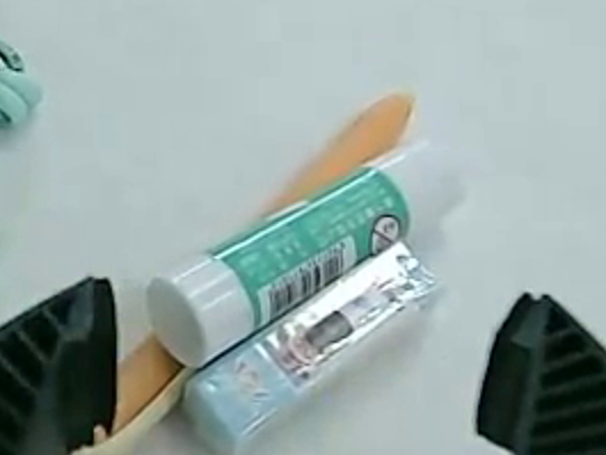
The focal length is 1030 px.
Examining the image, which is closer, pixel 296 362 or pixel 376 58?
pixel 296 362

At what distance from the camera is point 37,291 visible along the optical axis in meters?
0.23

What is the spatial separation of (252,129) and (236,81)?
18 millimetres

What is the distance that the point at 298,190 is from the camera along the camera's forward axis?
25.4cm

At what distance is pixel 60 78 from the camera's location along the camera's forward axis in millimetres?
271

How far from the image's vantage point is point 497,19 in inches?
11.94

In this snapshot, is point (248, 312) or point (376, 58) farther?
point (376, 58)

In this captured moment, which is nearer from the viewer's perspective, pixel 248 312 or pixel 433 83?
pixel 248 312

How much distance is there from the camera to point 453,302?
0.24 meters

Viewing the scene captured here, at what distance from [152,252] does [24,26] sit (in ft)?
0.28

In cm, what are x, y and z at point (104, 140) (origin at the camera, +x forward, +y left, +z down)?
(26.0, 5.1, -2.2)

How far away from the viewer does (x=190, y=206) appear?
25.0cm

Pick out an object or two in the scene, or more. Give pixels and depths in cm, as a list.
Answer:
- glue stick (293, 250): 21.6 cm

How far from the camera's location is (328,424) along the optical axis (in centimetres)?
21.9

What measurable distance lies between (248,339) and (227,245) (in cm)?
2.0

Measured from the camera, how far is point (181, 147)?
0.26m

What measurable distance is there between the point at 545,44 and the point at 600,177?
4.8 cm

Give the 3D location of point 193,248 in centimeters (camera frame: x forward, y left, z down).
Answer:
(24.3, 2.6, 0.5)
